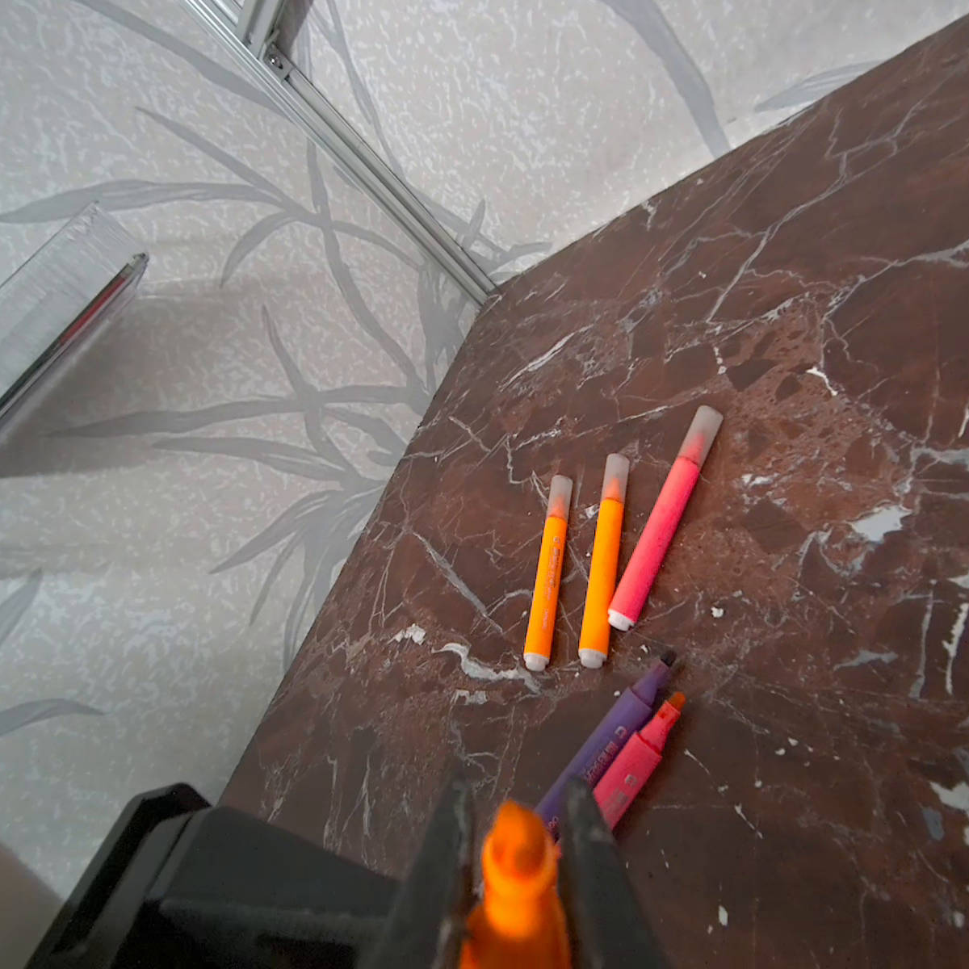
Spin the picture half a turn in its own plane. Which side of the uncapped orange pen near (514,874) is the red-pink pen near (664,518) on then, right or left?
Left
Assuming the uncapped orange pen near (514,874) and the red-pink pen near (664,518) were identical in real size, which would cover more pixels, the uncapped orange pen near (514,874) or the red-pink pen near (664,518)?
The uncapped orange pen
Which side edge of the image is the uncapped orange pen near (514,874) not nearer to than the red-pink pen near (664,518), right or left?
Right
